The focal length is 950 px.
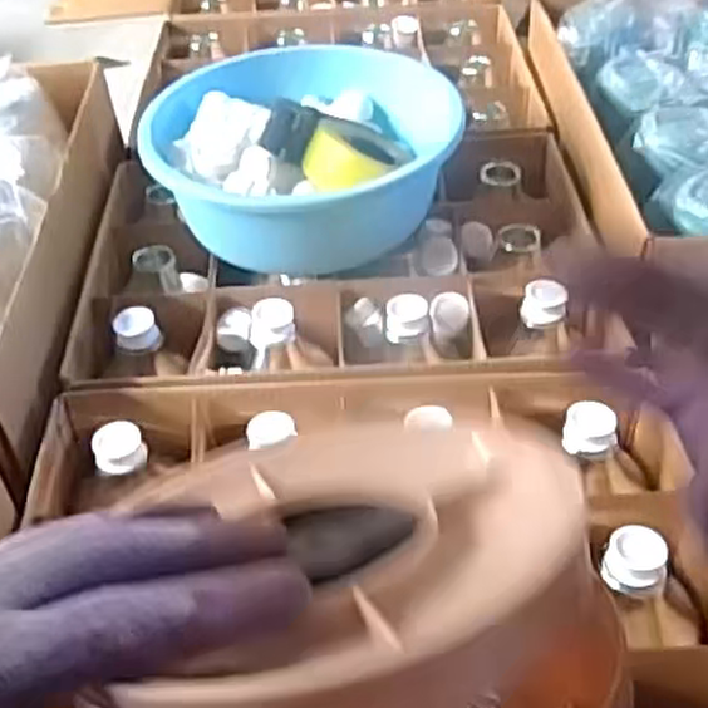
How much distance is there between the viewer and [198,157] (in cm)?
104.6

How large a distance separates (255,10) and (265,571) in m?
1.583

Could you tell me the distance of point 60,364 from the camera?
1100mm

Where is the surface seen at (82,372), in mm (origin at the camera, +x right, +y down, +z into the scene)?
(-316, 20, 1096)

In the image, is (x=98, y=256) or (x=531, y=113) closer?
(x=98, y=256)

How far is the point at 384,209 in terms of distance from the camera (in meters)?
1.091

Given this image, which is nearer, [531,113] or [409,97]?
[409,97]

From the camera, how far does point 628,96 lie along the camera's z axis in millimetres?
1230

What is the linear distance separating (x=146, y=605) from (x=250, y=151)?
864 millimetres

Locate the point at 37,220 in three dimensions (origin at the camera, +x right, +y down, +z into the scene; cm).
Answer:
(-34.2, -14.5, 101.3)

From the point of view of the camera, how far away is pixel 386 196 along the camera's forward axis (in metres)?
1.082

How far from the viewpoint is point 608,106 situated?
125.2 centimetres

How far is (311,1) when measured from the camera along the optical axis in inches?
66.89

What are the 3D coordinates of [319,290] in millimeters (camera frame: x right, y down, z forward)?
(-41, -73, 1080)

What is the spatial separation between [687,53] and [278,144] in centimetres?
63.8

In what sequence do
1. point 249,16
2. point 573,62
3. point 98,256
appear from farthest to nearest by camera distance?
point 249,16, point 573,62, point 98,256

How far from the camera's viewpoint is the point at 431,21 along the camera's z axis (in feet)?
5.341

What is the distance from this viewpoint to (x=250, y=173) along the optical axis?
0.997 metres

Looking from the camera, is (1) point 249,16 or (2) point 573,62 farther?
(1) point 249,16

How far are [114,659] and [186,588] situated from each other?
2.5 centimetres

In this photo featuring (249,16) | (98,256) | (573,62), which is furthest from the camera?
(249,16)

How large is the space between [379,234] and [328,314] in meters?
0.126

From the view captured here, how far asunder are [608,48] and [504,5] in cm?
37.8
